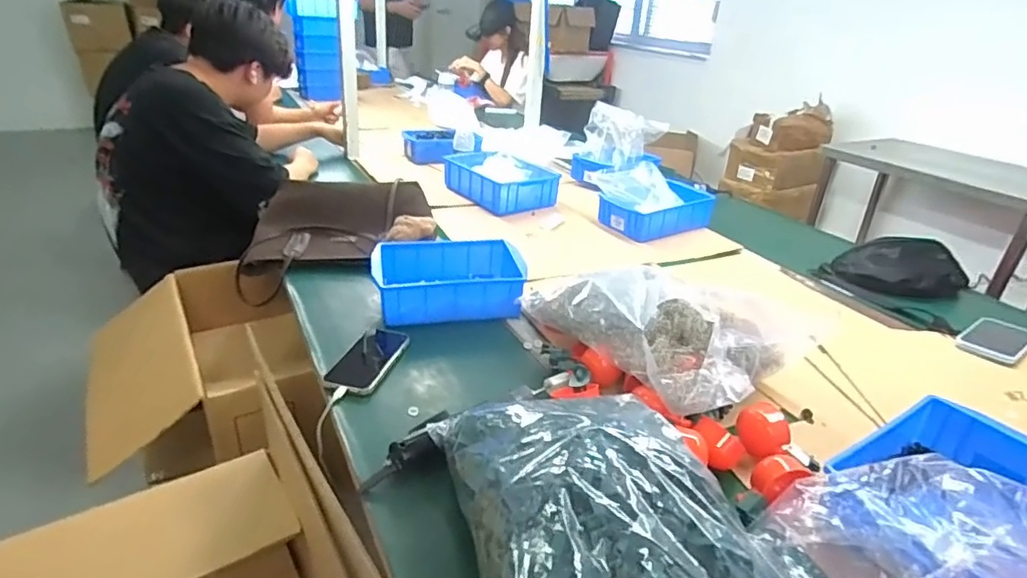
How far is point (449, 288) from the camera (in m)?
0.950
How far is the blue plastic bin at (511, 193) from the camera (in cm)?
157.3
